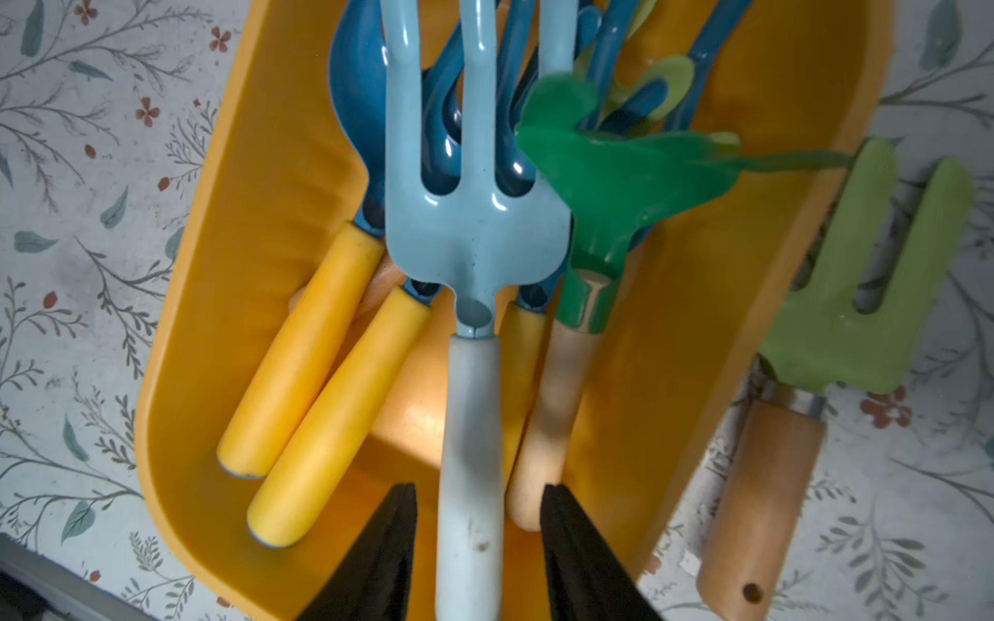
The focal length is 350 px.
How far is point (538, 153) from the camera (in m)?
0.100
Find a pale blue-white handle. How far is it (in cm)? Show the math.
Location: (471, 484)
Edge pixels: (440, 477), (503, 479)
Size in pixels = √((503 - 440)² + (479 - 477)²) = 63 px
Real size ≈ 2.2 cm
Distance = focal length · real size / size in pixels = 350 · 2.2 / 63 = 12.2 cm
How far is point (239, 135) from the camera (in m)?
0.113
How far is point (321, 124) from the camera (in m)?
0.141
